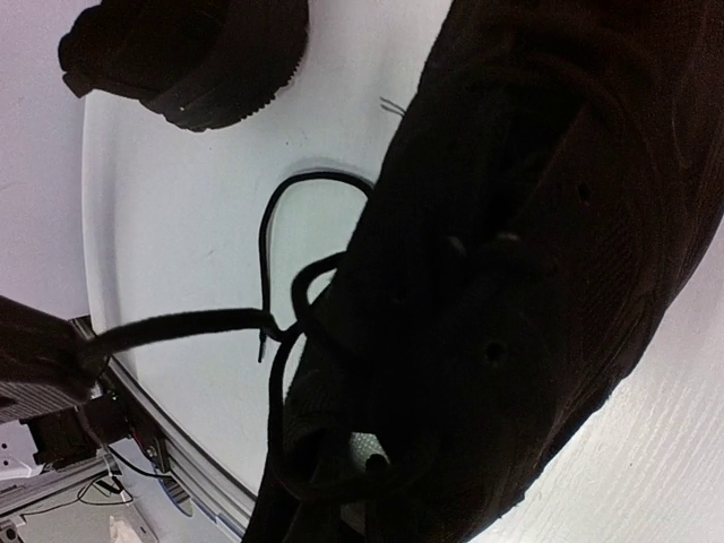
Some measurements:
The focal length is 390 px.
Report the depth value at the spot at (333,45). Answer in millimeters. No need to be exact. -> about 173 mm
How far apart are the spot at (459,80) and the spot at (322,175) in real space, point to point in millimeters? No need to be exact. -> about 122 mm
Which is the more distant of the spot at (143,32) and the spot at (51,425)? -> the spot at (51,425)
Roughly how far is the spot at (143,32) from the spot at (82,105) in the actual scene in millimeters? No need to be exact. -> about 434 mm
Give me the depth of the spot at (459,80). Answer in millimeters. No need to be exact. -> about 74 mm
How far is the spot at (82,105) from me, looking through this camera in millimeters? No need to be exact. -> about 418 mm
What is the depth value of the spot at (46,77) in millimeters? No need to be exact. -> about 362 mm
